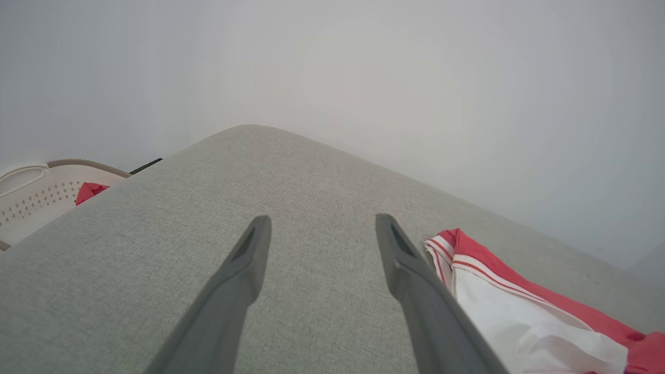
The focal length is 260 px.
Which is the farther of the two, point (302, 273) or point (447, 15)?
point (447, 15)

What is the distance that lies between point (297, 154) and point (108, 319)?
311mm

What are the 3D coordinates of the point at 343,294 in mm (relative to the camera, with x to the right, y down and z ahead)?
(10, 95, 227)

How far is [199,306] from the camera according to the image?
0.064m

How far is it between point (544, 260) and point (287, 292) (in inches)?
14.28

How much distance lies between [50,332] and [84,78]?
0.648 meters

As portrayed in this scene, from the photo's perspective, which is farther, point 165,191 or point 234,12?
point 234,12

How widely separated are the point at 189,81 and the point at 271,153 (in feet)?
1.553

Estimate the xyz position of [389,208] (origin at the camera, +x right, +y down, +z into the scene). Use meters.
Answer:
(0.077, 0.030, 0.353)

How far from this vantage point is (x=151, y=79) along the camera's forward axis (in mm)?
729

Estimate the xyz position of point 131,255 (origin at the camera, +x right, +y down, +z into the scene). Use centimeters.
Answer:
(-16.5, 5.7, 20.8)

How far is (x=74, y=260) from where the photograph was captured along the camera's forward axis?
0.193m

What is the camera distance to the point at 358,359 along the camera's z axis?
0.190 metres

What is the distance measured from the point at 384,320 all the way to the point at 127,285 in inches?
8.01

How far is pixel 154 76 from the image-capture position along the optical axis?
0.726m

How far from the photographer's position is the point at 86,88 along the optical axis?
0.575m

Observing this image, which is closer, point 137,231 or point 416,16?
point 137,231

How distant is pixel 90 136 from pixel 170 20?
347 mm

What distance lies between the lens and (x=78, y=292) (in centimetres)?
17.5

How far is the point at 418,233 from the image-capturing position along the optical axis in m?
0.324

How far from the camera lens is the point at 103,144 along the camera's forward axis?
671mm
